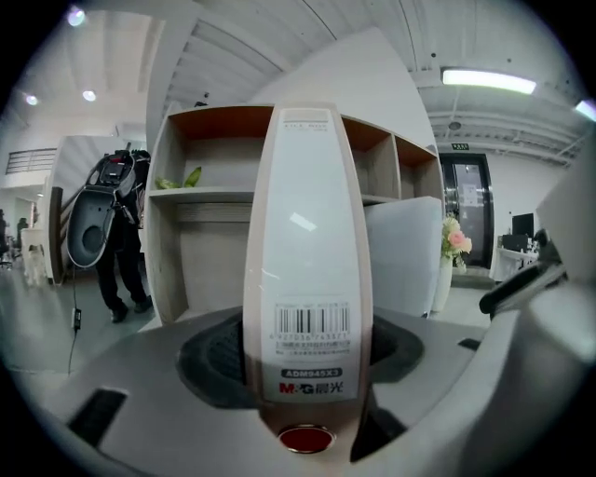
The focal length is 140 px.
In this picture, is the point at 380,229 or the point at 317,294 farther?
the point at 380,229

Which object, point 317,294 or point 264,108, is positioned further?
point 264,108

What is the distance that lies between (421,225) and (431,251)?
0.159 feet

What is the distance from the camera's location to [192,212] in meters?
0.34

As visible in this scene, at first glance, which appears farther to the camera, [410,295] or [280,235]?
[410,295]

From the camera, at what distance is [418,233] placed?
0.21 metres

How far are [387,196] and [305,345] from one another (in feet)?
1.39

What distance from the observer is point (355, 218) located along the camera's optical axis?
7.9cm

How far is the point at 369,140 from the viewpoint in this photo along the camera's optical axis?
1.194 ft

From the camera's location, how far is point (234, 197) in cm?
29.4

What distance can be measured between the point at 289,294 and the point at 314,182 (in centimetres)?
6.6

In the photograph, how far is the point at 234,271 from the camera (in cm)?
38.1

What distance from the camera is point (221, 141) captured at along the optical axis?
348 mm

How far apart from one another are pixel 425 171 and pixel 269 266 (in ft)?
2.23

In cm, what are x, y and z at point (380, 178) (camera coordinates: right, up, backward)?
(24.6, 18.1, -38.5)

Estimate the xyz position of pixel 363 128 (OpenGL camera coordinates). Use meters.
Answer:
(0.172, 0.300, -0.312)

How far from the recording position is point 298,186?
8.2 centimetres
